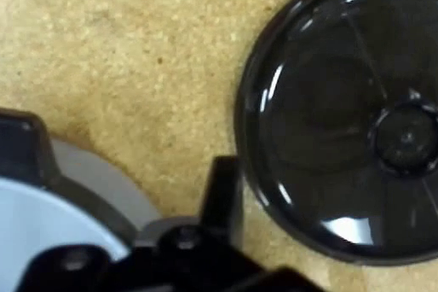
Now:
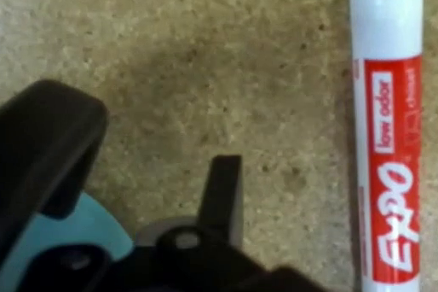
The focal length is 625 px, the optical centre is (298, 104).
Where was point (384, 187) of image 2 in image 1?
out of view
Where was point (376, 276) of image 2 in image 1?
out of view
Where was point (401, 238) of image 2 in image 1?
out of view
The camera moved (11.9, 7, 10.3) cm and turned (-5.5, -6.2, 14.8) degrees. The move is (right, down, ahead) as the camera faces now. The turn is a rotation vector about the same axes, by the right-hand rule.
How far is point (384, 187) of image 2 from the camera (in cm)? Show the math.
In image 1: out of view, so can't triangulate
Depth ≈ 17.1 cm
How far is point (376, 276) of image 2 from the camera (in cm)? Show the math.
In image 1: out of view, so can't triangulate
Depth ≈ 18.0 cm
